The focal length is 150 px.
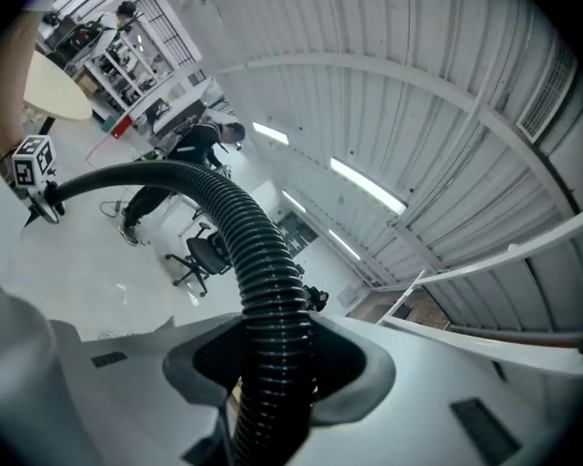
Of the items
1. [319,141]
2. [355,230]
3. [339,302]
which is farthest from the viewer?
[339,302]

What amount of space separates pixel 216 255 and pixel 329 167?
2.482 m

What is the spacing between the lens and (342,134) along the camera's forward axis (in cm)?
198.6

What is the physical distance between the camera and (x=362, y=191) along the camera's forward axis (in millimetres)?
2512

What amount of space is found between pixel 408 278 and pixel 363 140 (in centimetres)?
297.7

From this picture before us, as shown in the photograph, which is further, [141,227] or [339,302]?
[339,302]

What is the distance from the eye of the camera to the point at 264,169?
4.703 metres

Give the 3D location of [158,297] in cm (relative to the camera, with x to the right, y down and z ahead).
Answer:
(-118.9, 57.0, 101.4)

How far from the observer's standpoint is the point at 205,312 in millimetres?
1438

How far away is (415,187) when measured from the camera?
5.239 feet

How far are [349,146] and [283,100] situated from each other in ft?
4.778

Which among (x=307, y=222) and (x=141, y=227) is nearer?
(x=141, y=227)

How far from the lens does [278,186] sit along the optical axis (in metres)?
4.846

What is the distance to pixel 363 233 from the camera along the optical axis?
3453mm

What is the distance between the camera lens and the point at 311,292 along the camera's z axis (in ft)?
9.862

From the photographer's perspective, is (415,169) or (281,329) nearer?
(281,329)

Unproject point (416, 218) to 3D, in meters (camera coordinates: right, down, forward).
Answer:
(1.812, -0.220, 1.893)

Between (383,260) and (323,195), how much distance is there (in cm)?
218.2

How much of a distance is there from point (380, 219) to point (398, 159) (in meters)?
0.997

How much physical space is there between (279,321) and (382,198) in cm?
204.9

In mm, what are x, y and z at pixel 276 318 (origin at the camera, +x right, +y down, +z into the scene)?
(-7, 42, 68)

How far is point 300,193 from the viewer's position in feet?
15.652

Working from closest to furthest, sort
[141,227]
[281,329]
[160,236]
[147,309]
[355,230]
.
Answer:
[281,329]
[147,309]
[141,227]
[160,236]
[355,230]
